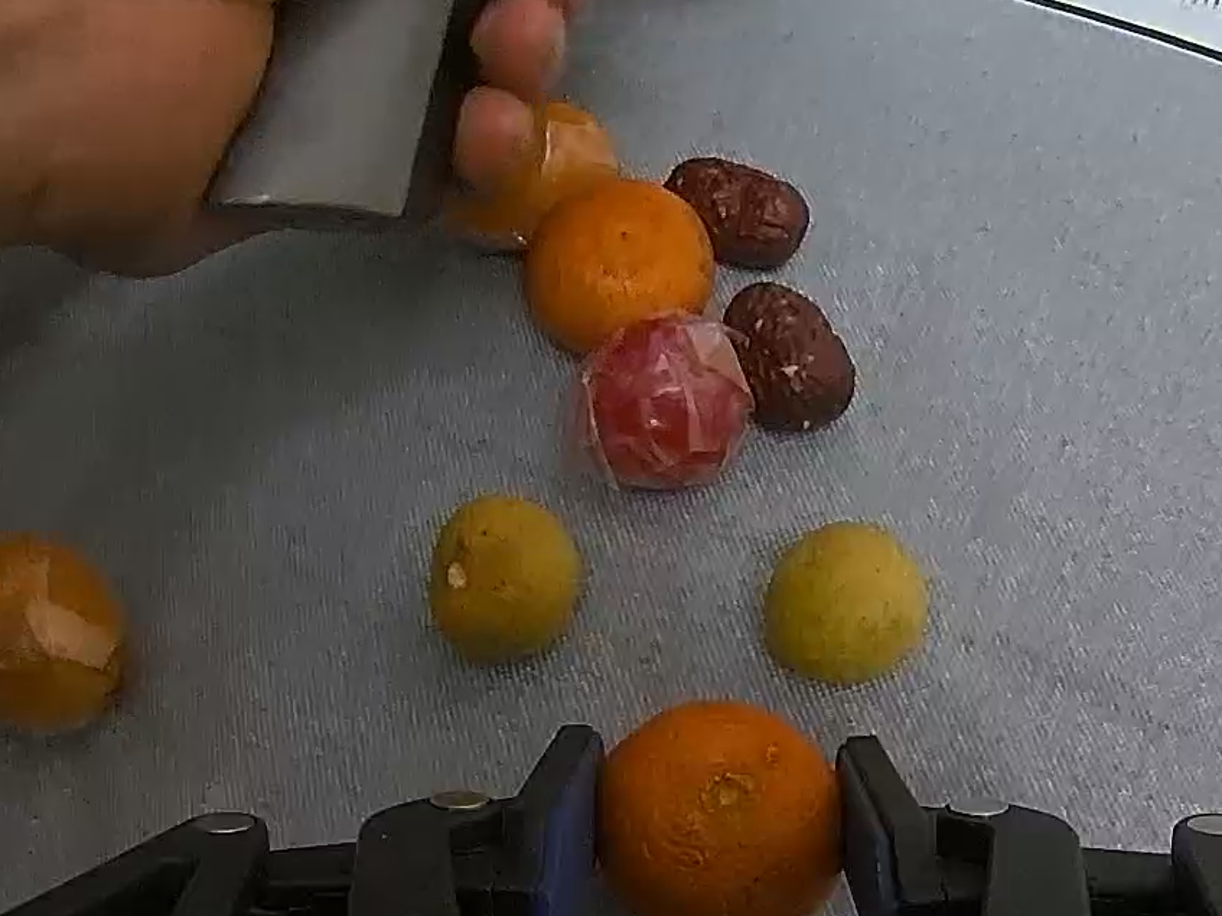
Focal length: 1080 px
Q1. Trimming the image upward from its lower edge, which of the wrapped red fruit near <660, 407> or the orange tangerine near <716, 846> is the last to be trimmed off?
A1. the wrapped red fruit

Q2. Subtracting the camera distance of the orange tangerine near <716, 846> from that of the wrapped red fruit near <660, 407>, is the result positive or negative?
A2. positive

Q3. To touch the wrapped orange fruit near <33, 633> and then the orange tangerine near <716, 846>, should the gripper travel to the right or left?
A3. right

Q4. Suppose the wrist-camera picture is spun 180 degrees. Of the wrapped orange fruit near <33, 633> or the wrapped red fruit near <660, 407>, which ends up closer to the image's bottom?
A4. the wrapped red fruit

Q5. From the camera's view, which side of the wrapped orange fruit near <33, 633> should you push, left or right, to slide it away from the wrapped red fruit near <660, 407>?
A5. right

